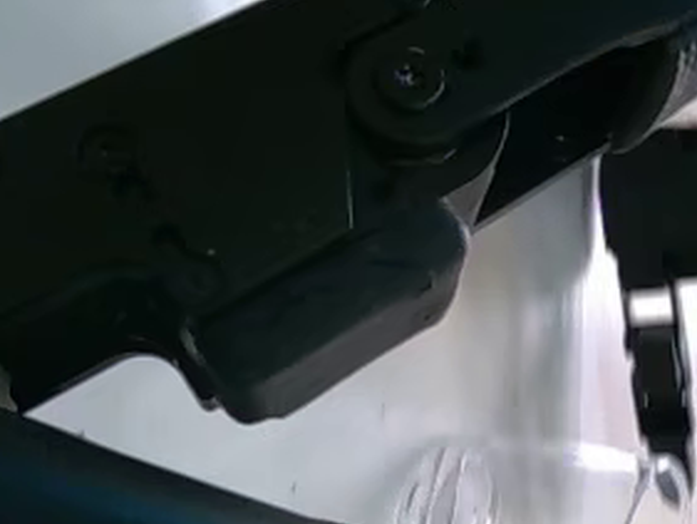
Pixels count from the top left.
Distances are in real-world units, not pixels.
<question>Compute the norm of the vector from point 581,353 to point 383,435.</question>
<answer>~13.3 cm</answer>
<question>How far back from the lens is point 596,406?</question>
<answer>~42.2 cm</answer>
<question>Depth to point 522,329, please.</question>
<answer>~37.1 cm</answer>
